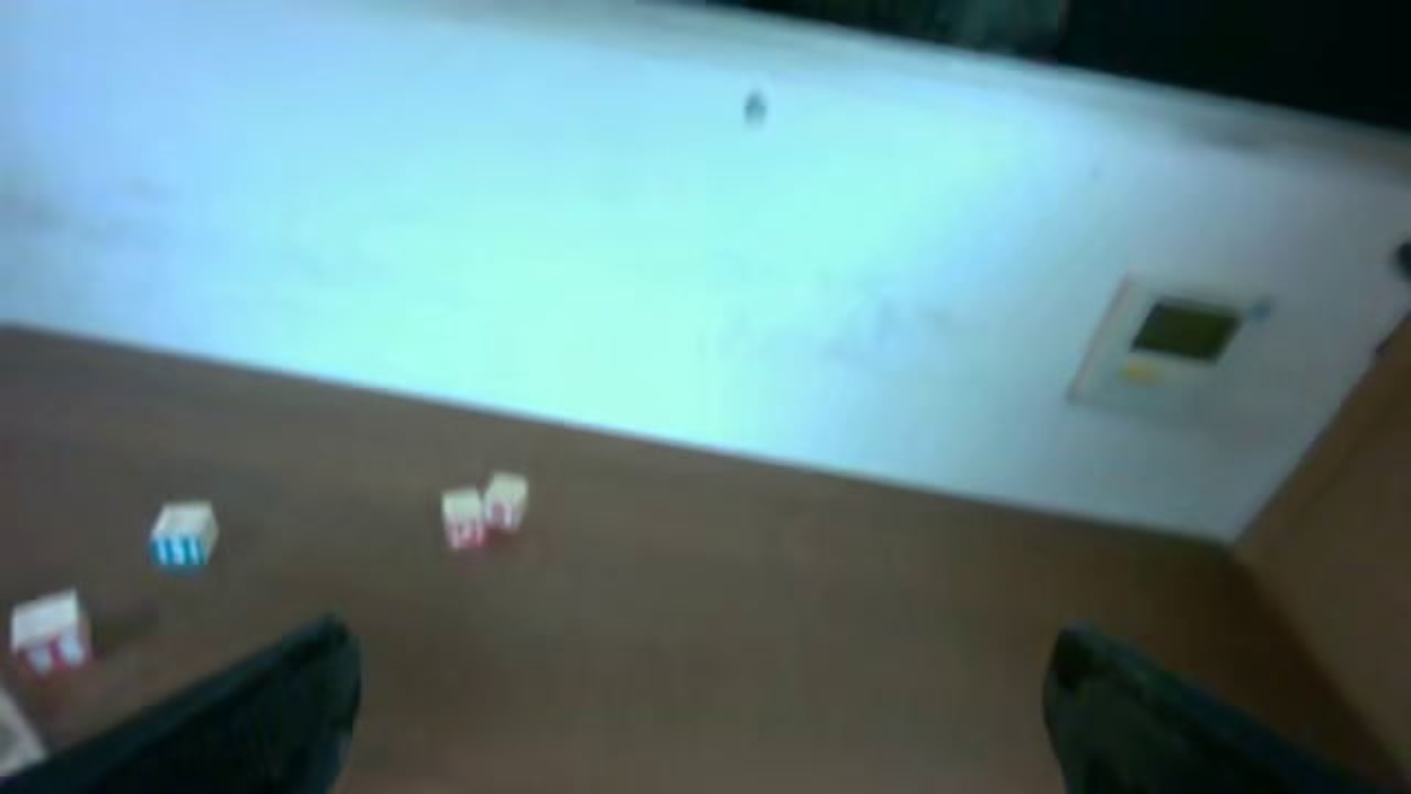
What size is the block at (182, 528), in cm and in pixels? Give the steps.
True size ~ 4.7 cm
Edge pixels: (182, 501), (182, 567)
Apparent size = 567 - 501 = 66 px
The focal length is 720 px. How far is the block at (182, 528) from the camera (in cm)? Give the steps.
Distance = focal length * true size / apparent size = 720 * 4.7 / 66 = 51.3 cm
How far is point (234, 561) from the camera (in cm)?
51.2
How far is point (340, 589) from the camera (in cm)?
50.7
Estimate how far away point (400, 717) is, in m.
0.438
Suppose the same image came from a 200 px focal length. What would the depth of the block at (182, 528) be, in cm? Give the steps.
Distance = focal length * true size / apparent size = 200 * 4.7 / 66 = 14.2 cm
